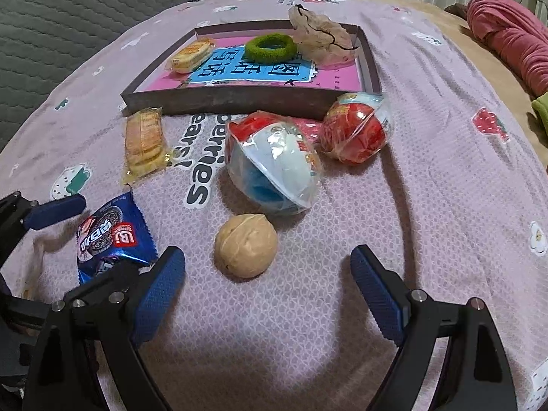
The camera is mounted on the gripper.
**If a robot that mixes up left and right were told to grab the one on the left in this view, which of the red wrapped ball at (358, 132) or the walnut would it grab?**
the red wrapped ball

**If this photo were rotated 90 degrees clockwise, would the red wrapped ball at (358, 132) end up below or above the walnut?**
below

